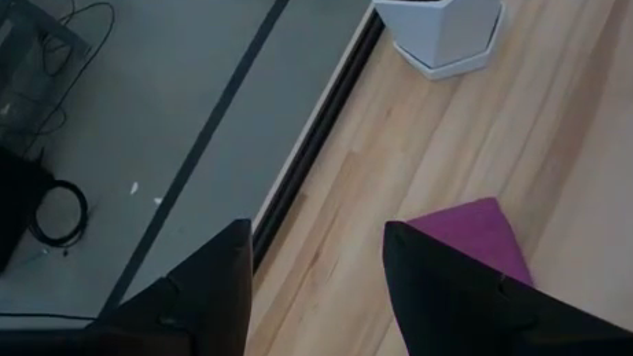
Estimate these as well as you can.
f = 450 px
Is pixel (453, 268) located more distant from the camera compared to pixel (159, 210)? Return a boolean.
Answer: false
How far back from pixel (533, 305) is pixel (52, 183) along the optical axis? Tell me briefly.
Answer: Relative to pixel (533, 305), pixel (52, 183) is further back by 1.95 metres.
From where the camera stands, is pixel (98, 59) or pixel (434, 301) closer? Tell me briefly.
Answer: Between pixel (98, 59) and pixel (434, 301), the one closer to the camera is pixel (434, 301).
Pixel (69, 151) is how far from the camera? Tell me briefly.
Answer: The depth of pixel (69, 151) is 2.16 metres.
